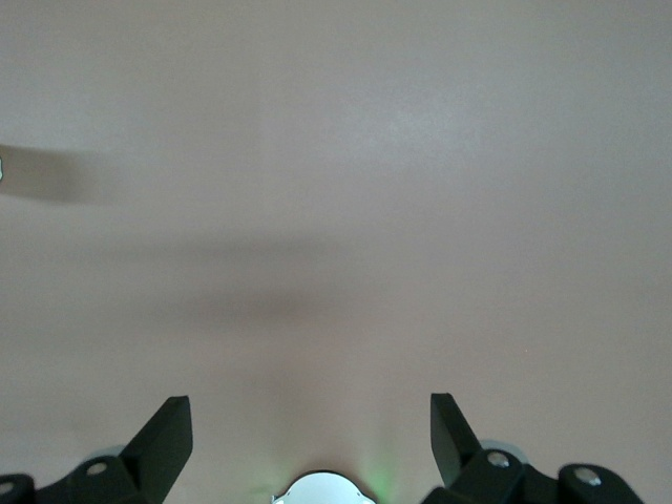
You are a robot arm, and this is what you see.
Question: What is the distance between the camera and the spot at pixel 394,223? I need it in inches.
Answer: 25.1

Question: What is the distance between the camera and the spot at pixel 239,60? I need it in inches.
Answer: 23.4

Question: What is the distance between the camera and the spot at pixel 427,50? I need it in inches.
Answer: 23.2

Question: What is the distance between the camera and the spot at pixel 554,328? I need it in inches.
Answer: 26.2

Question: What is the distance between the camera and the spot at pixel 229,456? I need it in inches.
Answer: 28.3

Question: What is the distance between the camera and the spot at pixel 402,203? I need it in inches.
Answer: 24.8

